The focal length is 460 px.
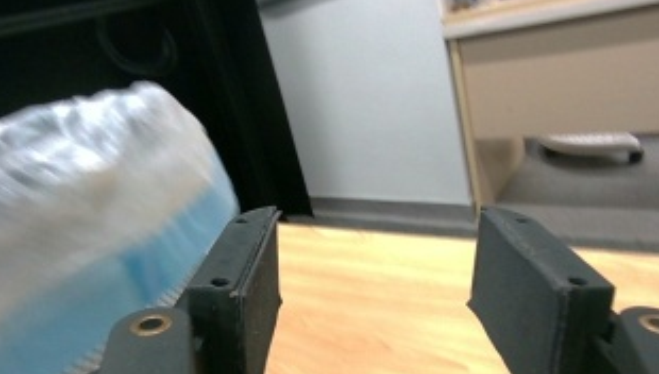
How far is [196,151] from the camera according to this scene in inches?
8.42

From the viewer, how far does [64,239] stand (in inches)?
5.84

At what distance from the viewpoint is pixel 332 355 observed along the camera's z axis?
0.43 metres

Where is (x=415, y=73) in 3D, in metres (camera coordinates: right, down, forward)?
(0.298, -0.390, 1.609)

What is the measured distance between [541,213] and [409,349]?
1.46 metres

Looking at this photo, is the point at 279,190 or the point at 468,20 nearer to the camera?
the point at 468,20

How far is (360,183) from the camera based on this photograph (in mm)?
1987

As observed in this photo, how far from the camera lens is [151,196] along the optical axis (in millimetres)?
174

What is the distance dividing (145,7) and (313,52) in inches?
23.67

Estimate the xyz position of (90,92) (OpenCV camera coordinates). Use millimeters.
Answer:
(-731, -288, 1438)

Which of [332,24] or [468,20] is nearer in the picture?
[468,20]

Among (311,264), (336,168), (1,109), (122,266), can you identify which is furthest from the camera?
(336,168)

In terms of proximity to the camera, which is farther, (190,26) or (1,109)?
(190,26)

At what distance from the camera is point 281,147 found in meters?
1.73

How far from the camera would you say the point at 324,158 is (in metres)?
2.03

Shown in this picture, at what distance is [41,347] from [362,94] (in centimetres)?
168.2

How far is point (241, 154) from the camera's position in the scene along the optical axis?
174.3 cm

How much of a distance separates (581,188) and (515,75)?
0.61 m

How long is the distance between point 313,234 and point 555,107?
1.09m

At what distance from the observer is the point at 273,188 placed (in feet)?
5.97

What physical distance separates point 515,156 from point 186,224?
2025 mm

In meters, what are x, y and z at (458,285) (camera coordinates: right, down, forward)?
(0.133, 0.102, 0.470)

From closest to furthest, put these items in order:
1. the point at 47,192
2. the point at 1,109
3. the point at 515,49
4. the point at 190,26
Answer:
1. the point at 47,192
2. the point at 1,109
3. the point at 515,49
4. the point at 190,26
